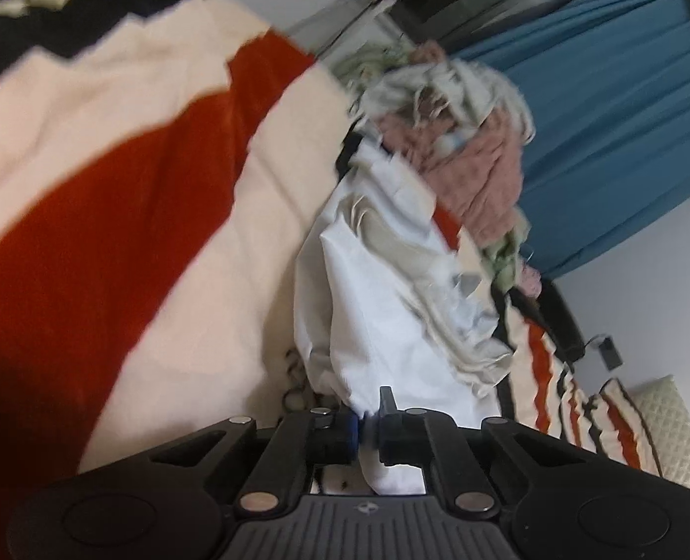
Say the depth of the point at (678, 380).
1152 mm
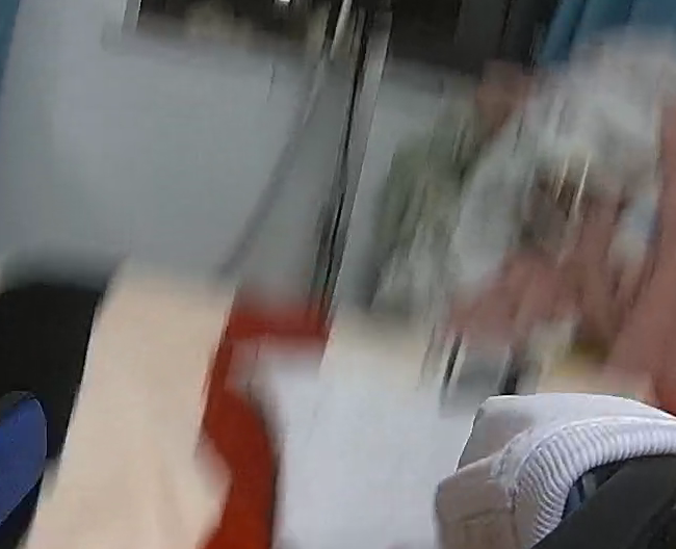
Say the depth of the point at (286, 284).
1772 mm
